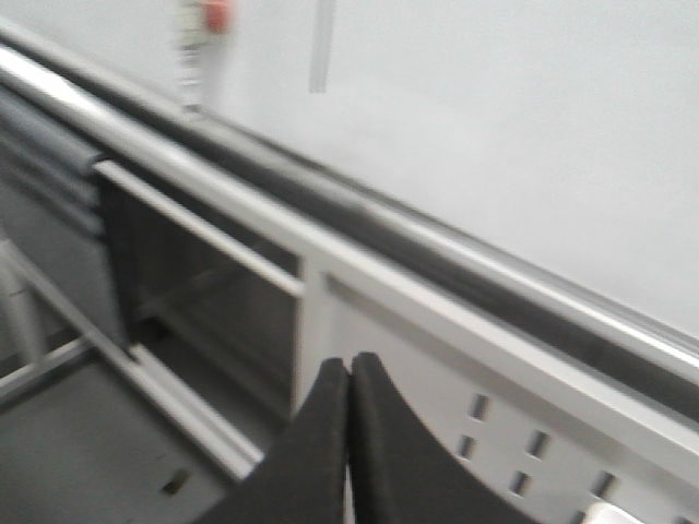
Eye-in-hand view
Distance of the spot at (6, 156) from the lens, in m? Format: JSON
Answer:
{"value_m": 0.703}
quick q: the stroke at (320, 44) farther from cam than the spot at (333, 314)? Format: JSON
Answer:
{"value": false}
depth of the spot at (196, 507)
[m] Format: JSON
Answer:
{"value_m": 1.033}
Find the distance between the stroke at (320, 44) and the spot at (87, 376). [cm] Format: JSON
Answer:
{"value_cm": 122.2}
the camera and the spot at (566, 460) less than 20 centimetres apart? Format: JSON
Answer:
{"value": false}
